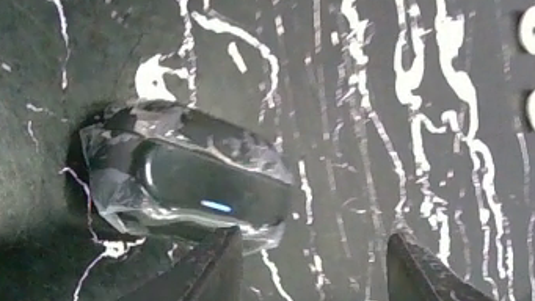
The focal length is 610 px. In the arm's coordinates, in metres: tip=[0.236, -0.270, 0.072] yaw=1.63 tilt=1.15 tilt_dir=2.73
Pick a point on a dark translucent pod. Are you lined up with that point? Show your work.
Dark translucent pod: at (184, 182)
Spot straight below the gripper: (170, 235)
Gap right in the image: about -0.012 m (measured parallel to the ground, though from here the point appears right of the landing spot)
Gap up in the image: about 0.015 m
Image right, in the arm's axes = (cos(yaw), sin(yaw)) = (cos(1.63), sin(1.63)) = (-0.059, 0.998)
Image up, in the arm's axes = (-sin(yaw), cos(yaw)) = (-0.998, -0.059)
Move = gap right * image right + gap up * image up = -0.012 * (-0.059, 0.998) + 0.015 * (-0.998, -0.059) = (-0.014, -0.013) m
Goal = tip + move = (0.236, -0.270) + (-0.014, -0.013) = (0.222, -0.283) m
Distance to move = sqrt((-0.014)^2 + (-0.013)^2) = 0.019 m
Lined up (within 0.02 m)? 0.019 < 0.02, so yes
